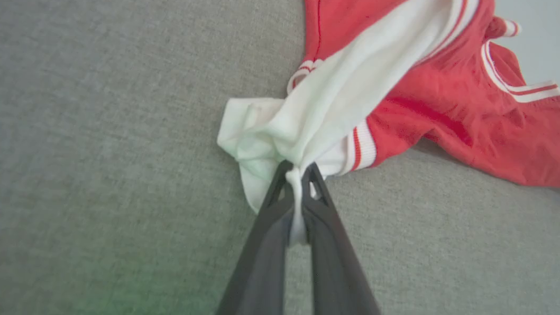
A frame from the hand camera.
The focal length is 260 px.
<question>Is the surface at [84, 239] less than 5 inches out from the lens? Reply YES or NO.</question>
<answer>YES</answer>
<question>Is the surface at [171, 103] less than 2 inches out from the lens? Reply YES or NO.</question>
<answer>NO</answer>
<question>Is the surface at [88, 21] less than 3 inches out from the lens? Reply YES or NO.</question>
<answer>NO</answer>
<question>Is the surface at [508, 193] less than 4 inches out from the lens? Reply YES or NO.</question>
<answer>NO</answer>
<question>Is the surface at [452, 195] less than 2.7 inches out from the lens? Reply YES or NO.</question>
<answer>NO</answer>
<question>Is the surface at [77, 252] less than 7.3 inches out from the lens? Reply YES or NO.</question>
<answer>YES</answer>
